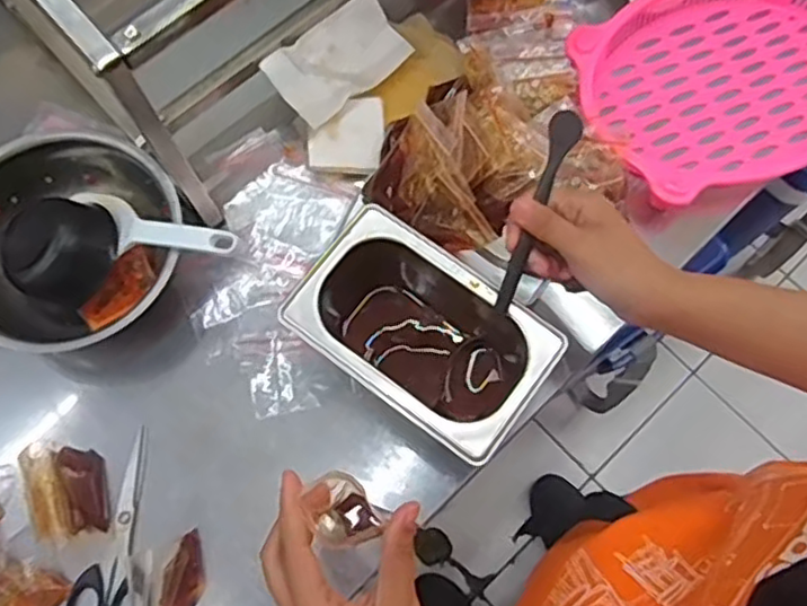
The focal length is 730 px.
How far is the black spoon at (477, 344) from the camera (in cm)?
50.5
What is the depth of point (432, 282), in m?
0.50
